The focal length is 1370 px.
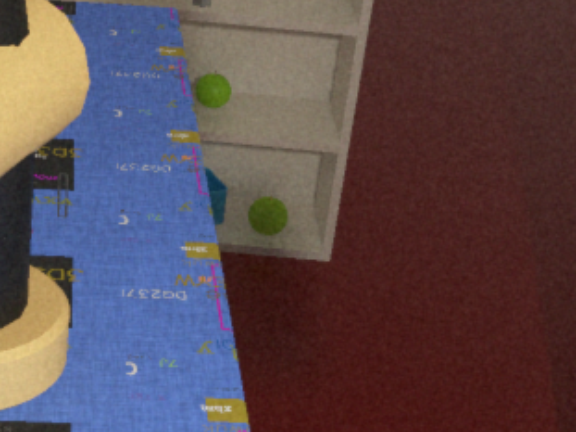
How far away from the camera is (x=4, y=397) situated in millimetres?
653

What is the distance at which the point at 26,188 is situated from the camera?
638 mm

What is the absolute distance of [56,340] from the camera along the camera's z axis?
66.7cm

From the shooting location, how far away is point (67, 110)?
0.640m

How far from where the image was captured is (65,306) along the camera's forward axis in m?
0.688
